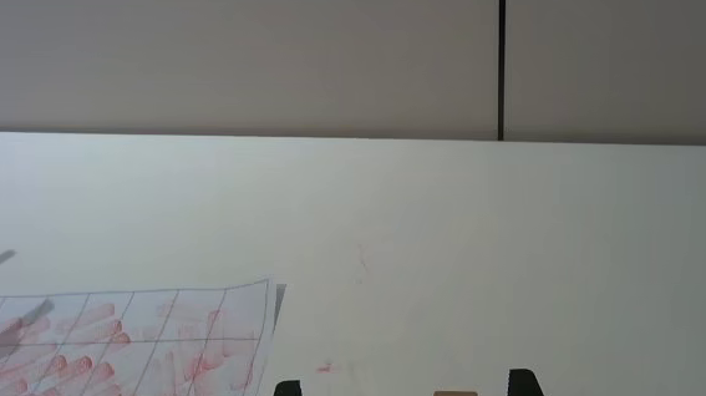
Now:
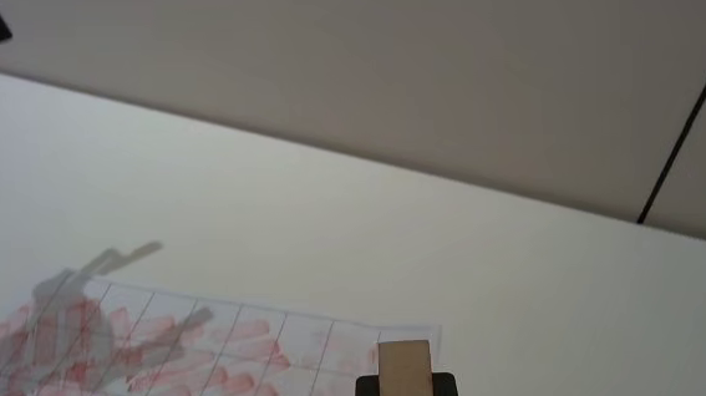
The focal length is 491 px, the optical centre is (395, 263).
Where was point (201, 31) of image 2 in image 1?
[45, 44]
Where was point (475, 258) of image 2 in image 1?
[328, 205]
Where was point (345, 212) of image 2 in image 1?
[202, 188]
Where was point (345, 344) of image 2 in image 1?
[188, 311]
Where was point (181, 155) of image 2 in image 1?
[48, 167]
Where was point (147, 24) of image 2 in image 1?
out of view
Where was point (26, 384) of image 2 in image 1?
out of view
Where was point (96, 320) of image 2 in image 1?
out of view
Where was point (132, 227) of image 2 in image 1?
out of view
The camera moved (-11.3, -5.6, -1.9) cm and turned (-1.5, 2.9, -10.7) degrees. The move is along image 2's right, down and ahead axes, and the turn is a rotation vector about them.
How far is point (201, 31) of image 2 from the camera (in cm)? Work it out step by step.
Same point in image 1: (45, 44)
Lens distortion: small
Without the rotation = (45, 44) rotated by (1.5, -2.9, 10.7) degrees = (52, -47)
Disparity in x = 52 − 201 = -149 px
Pixels from centre = 52 − 395 = -343 px
Depth = (focal length × move right − pixels from centre × move ahead) / disparity = (491 × (-11.3) − (-343) × (-1.9)) / (-149) = (-5548.3 − 651.7) / (-149) = -6200 / (-149) = 41.6 cm
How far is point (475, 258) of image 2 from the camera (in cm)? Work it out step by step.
Same point in image 1: (328, 205)
Lens distortion: small
Without the rotation = (328, 205) rotated by (1.5, -2.9, 10.7) degrees = (316, 178)
Disparity in x = 316 − 475 = -159 px
Pixels from centre = 316 − 395 = -79 px
Depth = (focal length × move right − pixels from centre × move ahead) / disparity = (491 × (-11.3) − (-79) × (-1.9)) / (-159) = (-5548.3 − 150.1) / (-159) = -5698.4 / (-159) = 35.8 cm
